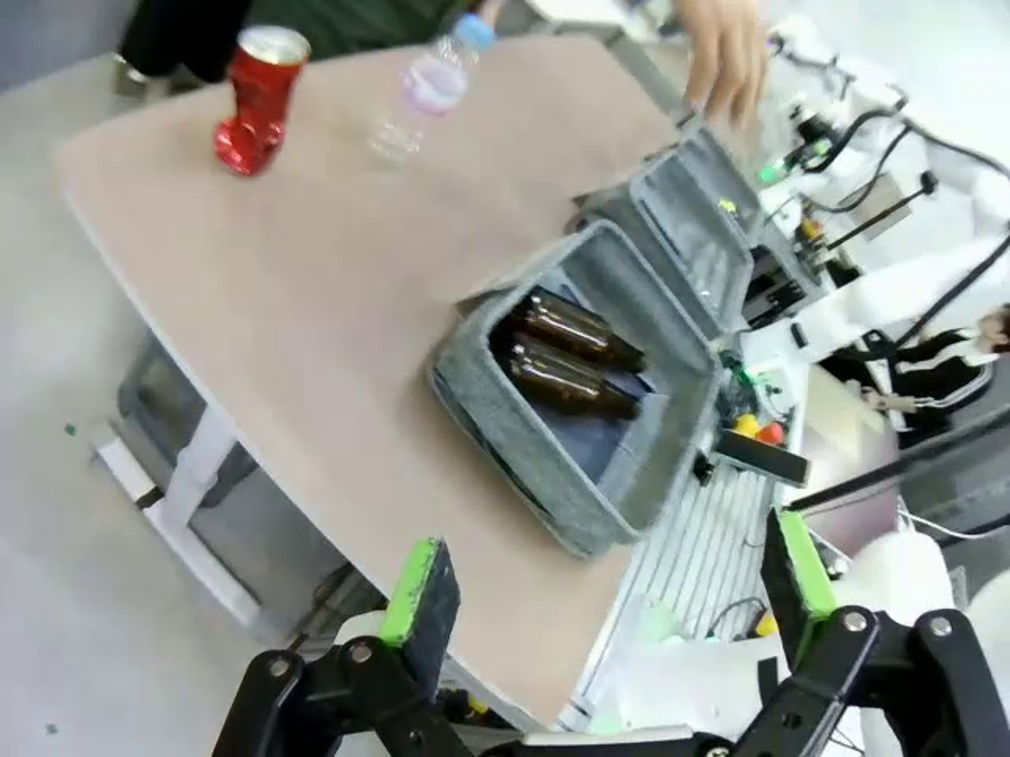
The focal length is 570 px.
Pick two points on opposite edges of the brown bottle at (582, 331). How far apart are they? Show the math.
Physical size ≈ 4.3 cm
Edge pixels: (573, 353), (591, 312)
Apparent size = √((591 - 573)² + (353 - 312)²) = 45 px
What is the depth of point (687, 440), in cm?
54.7
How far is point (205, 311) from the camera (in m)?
0.36
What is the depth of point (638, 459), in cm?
57.9
